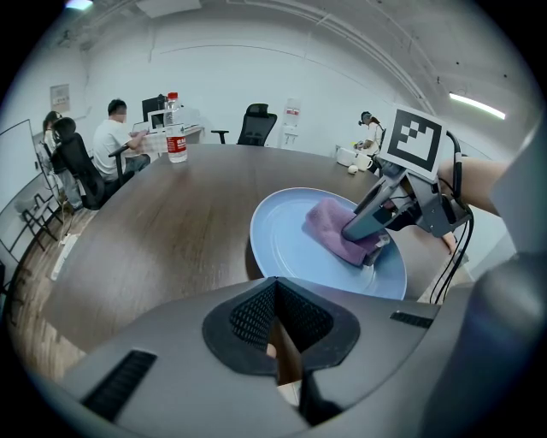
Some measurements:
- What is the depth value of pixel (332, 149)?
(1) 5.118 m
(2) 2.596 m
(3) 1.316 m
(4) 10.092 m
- (2) 2.596 m
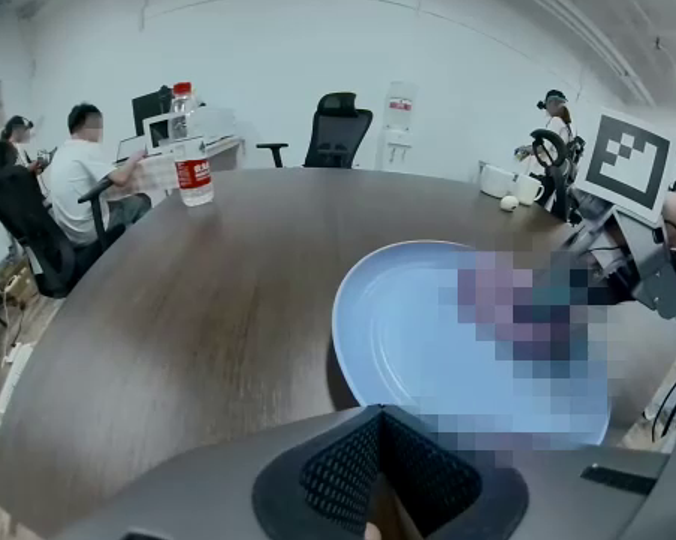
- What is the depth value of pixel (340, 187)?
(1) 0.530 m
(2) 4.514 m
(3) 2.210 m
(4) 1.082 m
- (1) 0.530 m
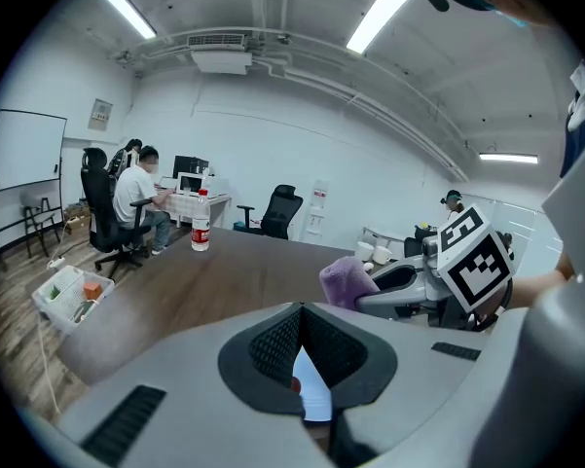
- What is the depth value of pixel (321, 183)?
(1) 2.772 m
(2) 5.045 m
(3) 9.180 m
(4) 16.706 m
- (1) 2.772 m
